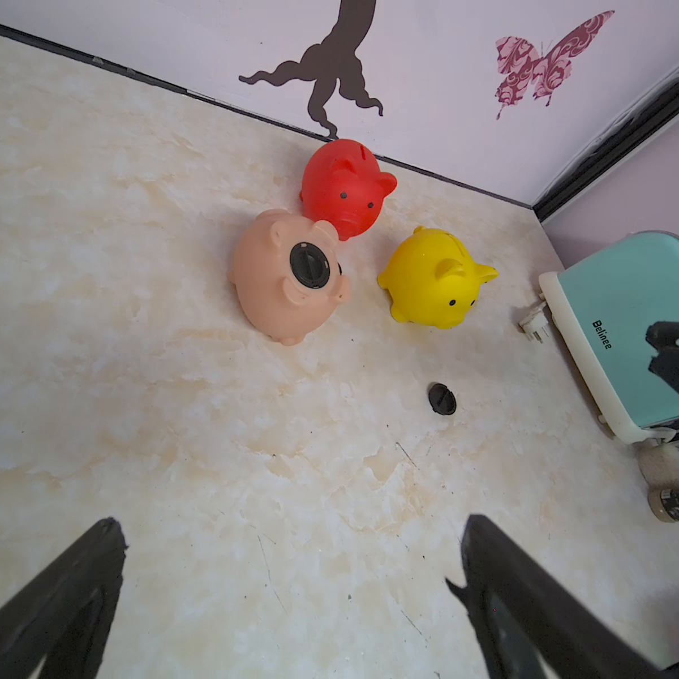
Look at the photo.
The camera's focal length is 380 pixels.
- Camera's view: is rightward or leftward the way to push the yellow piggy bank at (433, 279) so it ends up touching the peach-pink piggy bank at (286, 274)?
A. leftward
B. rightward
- A
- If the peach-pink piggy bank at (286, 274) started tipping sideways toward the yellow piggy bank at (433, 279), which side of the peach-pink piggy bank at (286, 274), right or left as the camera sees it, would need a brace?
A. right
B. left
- A
